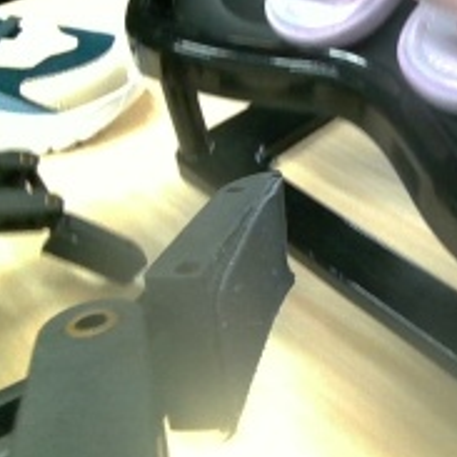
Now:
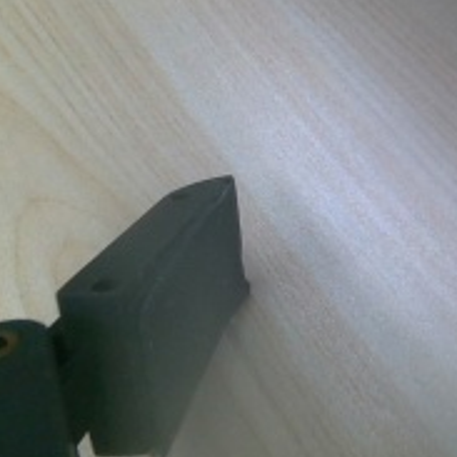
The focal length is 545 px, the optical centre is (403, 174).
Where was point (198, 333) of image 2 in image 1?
on the gripper
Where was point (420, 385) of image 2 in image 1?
out of view
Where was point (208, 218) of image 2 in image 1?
on the gripper
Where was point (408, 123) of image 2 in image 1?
out of view
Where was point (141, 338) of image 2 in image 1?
on the gripper
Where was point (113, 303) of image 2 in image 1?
on the gripper
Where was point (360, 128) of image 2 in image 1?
out of view
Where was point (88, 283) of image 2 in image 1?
on the gripper
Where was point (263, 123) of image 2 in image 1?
out of view
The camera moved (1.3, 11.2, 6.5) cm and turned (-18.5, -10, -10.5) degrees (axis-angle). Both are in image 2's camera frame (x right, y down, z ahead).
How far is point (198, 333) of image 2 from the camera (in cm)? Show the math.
Match in image 1: it moves with the camera, so can't triangulate
Depth ~ 7.5 cm
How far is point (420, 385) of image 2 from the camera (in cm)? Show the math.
Match in image 1: out of view, so can't triangulate
Depth ~ 9.4 cm
